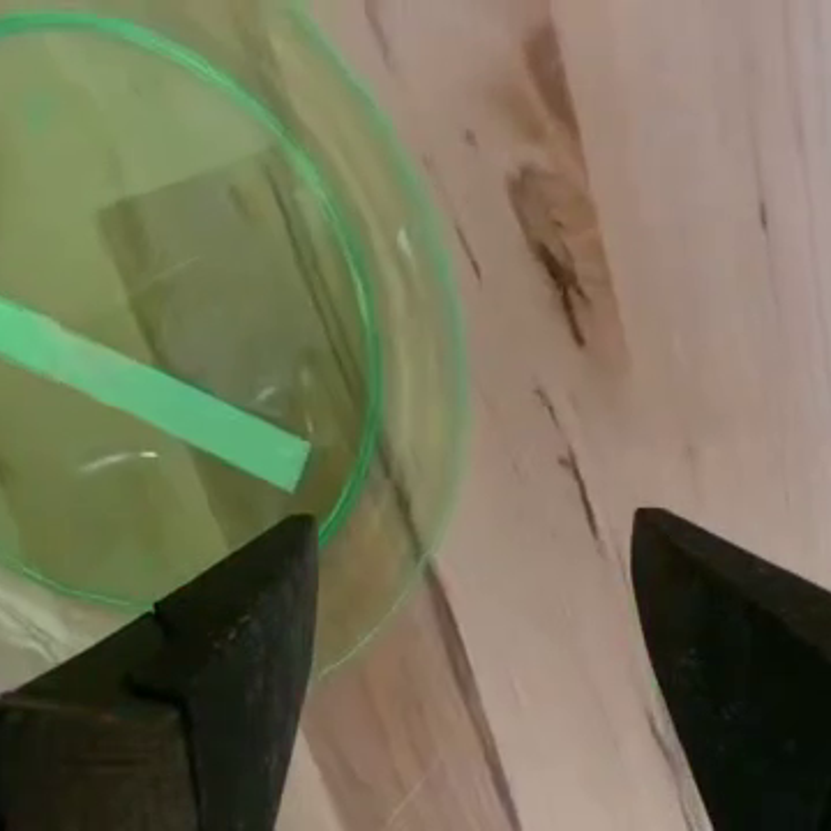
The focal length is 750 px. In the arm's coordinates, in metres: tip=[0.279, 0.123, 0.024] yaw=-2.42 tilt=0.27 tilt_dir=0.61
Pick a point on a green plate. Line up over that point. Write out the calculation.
Green plate: at (70, 347)
Going straight down, the gripper lands at: (512, 461)
Error right in the picture: about -0.090 m
Error up in the picture: about 0.017 m
Picture right, in the arm's axes = (cos(yaw), sin(yaw)) = (cos(-2.42), sin(-2.42)) = (-0.751, -0.661)
Picture up, in the arm's axes = (-sin(yaw), cos(yaw)) = (0.661, -0.751)
Move = error right * picture right + error up * picture up = -0.090 * (-0.751, -0.661) + 0.017 * (0.661, -0.751) = (0.079, 0.047) m
Goal = tip + move = (0.279, 0.123) + (0.079, 0.047) = (0.358, 0.170) m
Length of the move = sqrt(0.079^2 + 0.047^2) = 0.092 m
Lined up before the move (within 0.02 m)? 0.092 >= 0.02, so no
